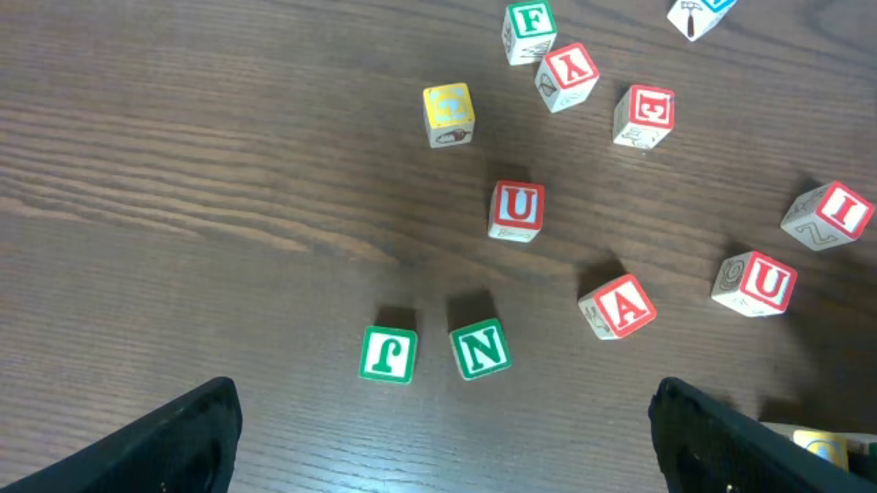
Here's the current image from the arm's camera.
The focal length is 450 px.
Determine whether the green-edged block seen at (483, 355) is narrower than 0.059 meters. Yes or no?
yes
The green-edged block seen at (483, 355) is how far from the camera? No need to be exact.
It's about 26 centimeters away.
